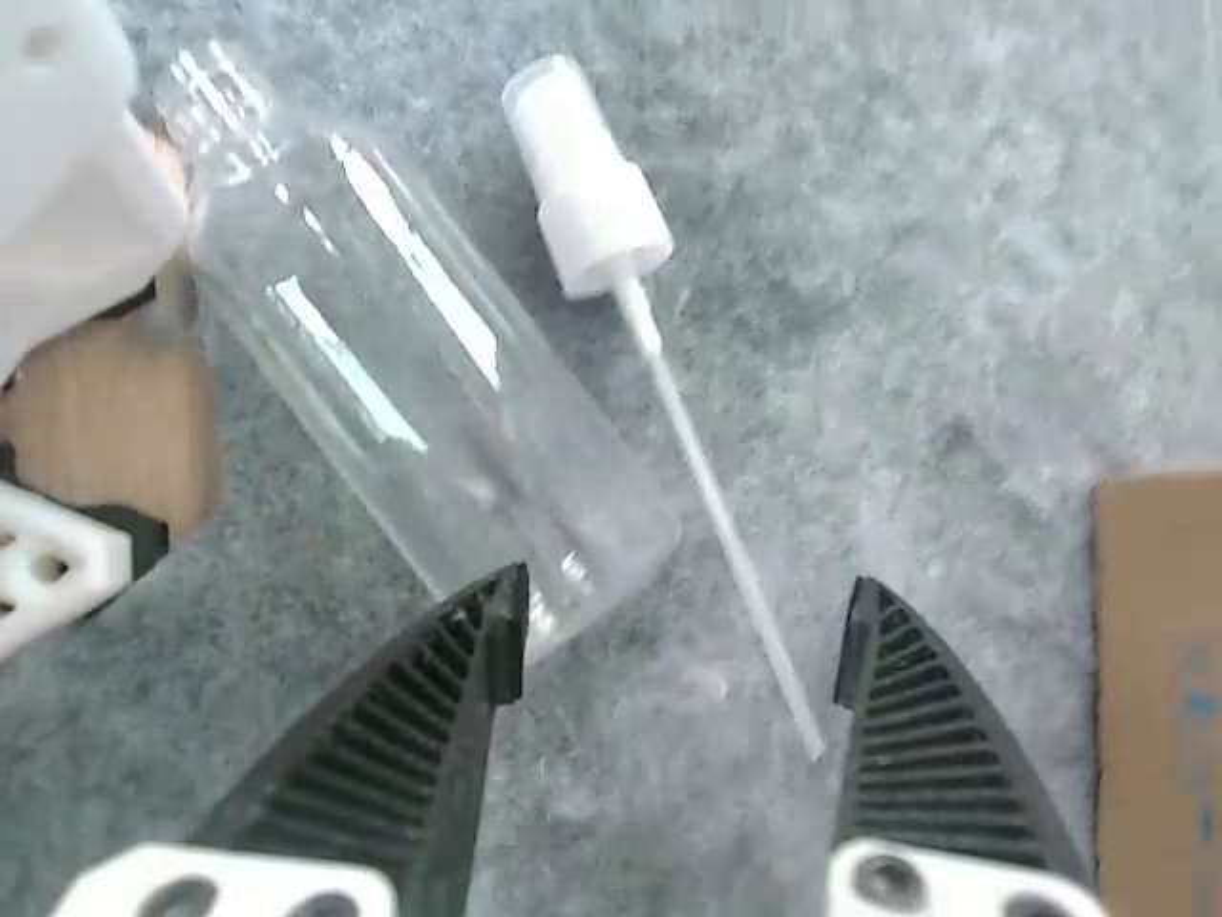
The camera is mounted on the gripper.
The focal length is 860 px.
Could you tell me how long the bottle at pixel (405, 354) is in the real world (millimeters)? It comes to about 142mm.
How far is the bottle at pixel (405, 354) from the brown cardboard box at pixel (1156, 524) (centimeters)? roughly 16.6cm
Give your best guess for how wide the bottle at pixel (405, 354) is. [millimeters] About 49mm.
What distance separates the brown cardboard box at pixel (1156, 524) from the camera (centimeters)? About 19.1cm.
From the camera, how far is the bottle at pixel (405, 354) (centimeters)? Around 17.5cm.
